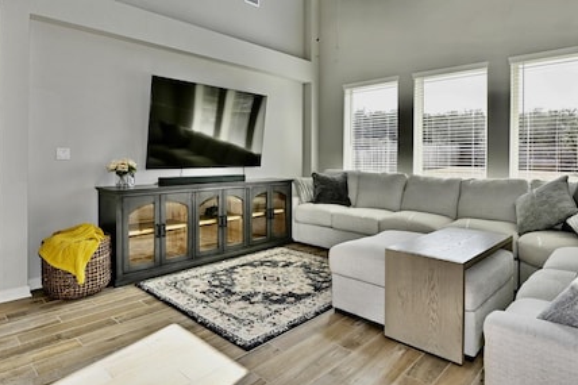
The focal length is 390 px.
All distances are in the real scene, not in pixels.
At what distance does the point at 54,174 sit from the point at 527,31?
16.4 feet

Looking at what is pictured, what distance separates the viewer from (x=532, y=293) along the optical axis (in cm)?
217

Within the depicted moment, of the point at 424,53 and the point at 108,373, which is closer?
the point at 108,373

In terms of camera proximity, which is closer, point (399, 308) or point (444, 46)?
point (399, 308)

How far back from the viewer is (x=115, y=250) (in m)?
3.39

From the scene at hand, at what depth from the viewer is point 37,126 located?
3.23 metres

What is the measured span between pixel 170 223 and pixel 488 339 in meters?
3.00

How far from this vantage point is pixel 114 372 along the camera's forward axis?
6.97ft

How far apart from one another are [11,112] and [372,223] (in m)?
3.56

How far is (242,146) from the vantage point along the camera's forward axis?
4.93m

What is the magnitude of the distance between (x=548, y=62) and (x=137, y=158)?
173 inches

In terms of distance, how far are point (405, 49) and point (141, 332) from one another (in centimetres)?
453

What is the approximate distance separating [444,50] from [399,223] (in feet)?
7.42

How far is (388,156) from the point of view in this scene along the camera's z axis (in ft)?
17.6

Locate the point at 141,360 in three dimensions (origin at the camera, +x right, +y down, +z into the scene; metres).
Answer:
(-0.86, 0.95, 2.25)

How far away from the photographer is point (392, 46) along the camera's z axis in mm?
5194

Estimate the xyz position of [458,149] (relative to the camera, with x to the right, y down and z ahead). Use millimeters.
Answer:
(1995, -537, 4780)

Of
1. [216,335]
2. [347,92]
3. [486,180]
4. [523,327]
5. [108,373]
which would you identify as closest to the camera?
[523,327]

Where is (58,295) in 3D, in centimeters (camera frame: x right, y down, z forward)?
(-188, 83, 307)

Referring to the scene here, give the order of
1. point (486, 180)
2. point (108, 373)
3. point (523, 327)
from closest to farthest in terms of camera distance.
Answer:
point (523, 327)
point (108, 373)
point (486, 180)

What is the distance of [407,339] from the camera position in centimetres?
256

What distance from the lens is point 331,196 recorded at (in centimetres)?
503

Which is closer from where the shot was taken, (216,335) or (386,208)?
(216,335)
